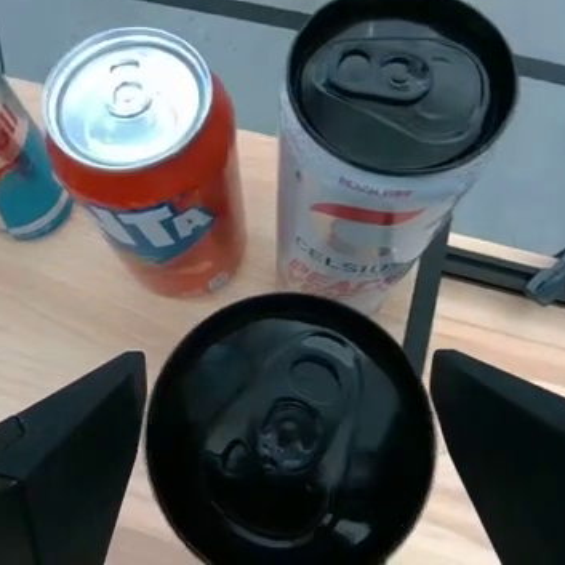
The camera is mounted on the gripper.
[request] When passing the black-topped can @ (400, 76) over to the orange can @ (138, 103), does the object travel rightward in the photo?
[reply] no
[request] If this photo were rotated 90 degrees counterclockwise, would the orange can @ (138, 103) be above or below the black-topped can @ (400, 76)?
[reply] below
